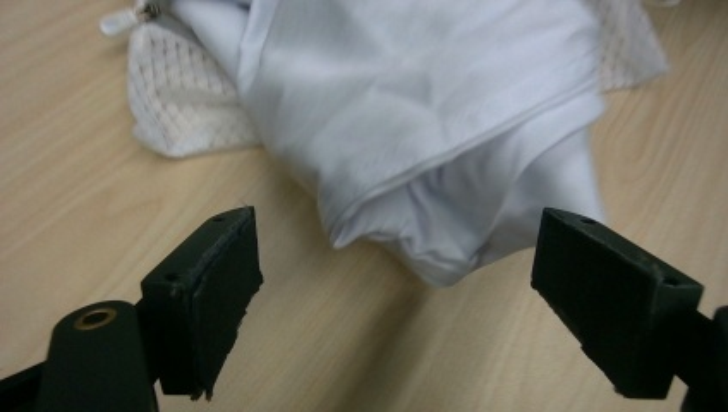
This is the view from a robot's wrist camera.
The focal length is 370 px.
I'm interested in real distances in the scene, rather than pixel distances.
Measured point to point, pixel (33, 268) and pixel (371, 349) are 0.14 metres apart.
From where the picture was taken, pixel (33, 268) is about 0.15 metres away.
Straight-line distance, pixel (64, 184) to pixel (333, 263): 0.13 metres.
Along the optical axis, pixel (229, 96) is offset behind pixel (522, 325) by 0.03 metres.
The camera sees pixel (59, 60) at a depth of 0.19 metres.
